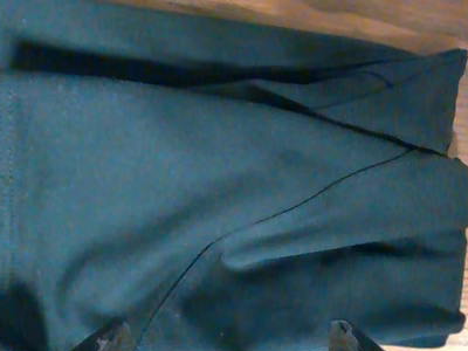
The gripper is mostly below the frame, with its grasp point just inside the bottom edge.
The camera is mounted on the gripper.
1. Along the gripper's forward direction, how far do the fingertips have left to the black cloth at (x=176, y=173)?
~8.8 centimetres
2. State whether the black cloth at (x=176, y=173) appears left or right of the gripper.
left
